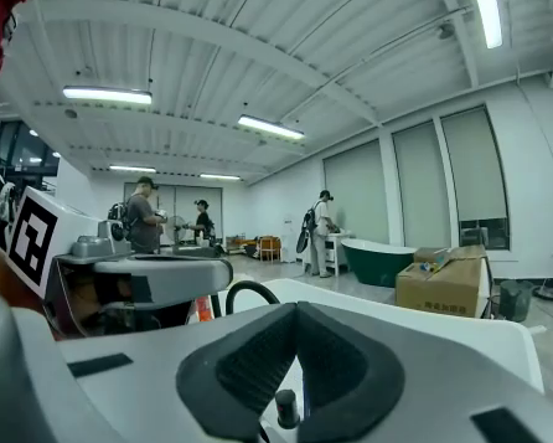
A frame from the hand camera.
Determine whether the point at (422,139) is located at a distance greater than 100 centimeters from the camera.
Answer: Yes.
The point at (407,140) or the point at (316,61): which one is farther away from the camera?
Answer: The point at (407,140).
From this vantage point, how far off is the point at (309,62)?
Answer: Roughly 192 centimeters.
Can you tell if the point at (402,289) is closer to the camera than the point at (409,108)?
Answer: Yes.
